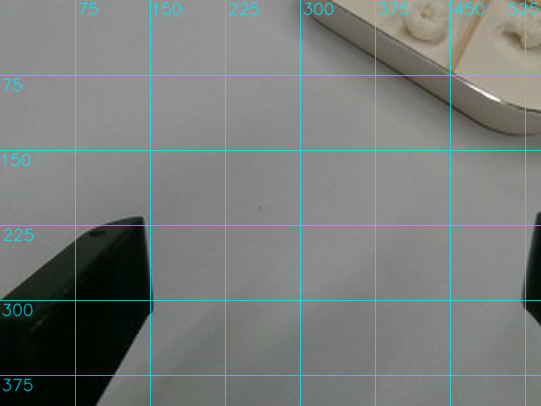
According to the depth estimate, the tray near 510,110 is 6 inches from the camera.
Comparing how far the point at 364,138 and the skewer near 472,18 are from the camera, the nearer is the point at 364,138.
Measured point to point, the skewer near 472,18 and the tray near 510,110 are 3 inches apart.
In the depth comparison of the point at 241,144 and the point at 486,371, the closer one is the point at 486,371.
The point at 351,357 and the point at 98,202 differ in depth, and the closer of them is the point at 351,357.
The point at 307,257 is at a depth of 6 inches.
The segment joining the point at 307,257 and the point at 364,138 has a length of 2 inches.
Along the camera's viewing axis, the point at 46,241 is 6 inches out.
